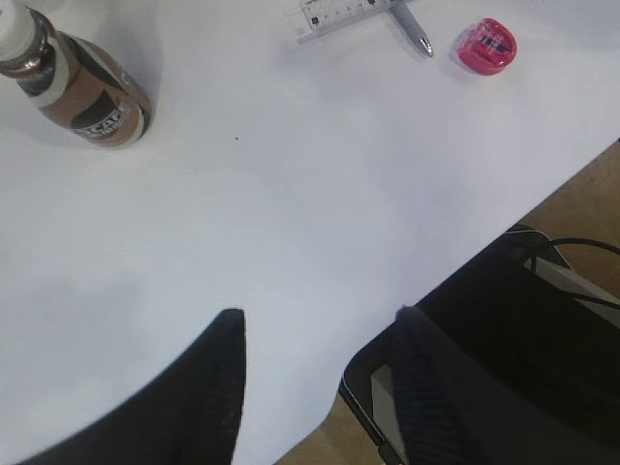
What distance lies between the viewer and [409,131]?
391mm

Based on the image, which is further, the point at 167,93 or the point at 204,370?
the point at 167,93

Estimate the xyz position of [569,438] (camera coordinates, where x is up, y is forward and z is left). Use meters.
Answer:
(-0.031, 0.067, -0.036)

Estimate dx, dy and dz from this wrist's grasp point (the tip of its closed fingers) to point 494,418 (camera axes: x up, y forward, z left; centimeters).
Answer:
(0.1, -4.8, -2.5)

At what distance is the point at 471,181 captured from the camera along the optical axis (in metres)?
0.389

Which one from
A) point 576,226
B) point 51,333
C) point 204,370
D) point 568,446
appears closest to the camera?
point 568,446

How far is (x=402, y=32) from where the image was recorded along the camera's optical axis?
39.7cm

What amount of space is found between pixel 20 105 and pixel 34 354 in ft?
0.646

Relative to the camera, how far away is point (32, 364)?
370 millimetres

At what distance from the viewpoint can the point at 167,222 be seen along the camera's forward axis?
381mm

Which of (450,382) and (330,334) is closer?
(450,382)

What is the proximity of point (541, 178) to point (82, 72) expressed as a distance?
1.125ft

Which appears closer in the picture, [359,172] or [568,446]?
[568,446]

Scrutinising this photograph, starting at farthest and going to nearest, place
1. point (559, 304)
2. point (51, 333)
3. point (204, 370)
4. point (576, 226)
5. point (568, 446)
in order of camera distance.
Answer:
point (576, 226) > point (559, 304) > point (51, 333) > point (204, 370) > point (568, 446)

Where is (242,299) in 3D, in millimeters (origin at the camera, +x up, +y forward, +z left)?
(-66, 378, 54)

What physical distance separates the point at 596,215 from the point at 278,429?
105.3 cm

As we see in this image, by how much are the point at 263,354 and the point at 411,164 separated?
192 millimetres

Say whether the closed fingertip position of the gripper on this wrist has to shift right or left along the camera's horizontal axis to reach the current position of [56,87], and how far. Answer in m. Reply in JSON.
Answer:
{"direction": "left", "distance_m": 0.146}

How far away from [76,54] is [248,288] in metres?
0.201

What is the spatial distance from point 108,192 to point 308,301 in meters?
0.182

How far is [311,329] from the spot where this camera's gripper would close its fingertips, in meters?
0.264

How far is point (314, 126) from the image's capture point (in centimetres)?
39.0

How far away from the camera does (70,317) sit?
0.374 meters

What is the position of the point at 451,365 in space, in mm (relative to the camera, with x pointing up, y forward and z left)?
(-28, 89, -26)

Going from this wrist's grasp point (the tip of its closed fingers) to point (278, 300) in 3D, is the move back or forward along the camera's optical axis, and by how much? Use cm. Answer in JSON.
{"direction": "forward", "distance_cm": 25.8}

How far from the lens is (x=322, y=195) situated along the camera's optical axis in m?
0.385

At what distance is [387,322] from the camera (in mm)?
380
